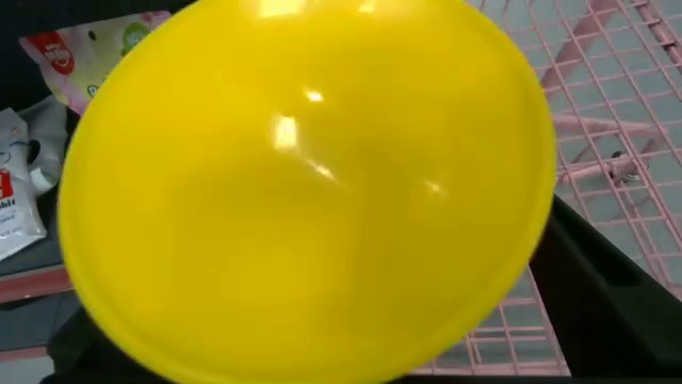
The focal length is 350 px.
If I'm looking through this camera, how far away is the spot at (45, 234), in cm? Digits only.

48.6

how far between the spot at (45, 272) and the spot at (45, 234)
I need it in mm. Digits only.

53

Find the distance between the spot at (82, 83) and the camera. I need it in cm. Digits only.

32.9

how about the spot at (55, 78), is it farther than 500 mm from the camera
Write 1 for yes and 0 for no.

0

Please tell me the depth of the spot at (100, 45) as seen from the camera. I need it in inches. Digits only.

11.9

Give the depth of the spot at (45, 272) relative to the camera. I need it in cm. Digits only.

47.5

